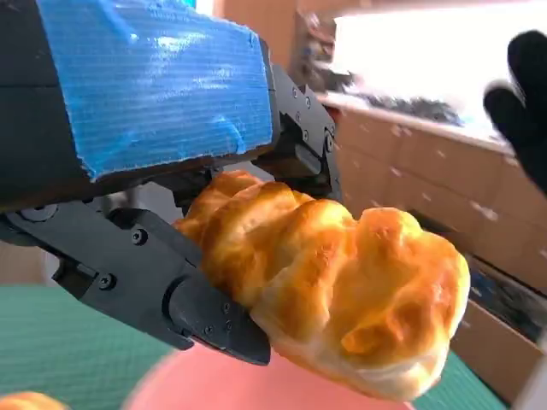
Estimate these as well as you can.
Distance of the bread at pixel (x=341, y=290) from camera < 0.046m?
No

Which of the surface at (x=104, y=318) or the surface at (x=455, y=120) is the shorter distance from the camera?
The surface at (x=104, y=318)

how much further back is the surface at (x=410, y=71) compared to the surface at (x=39, y=301)
Approx. 1.92m

Q: distance between the bread at pixel (x=341, y=290) and the surface at (x=421, y=192)?
Approx. 2.11m

Which sits in front relative to the camera, the surface at (x=365, y=46) or the surface at (x=421, y=192)?
The surface at (x=421, y=192)

How far from the camera would you say the surface at (x=438, y=168) is?
Approx. 1.93m

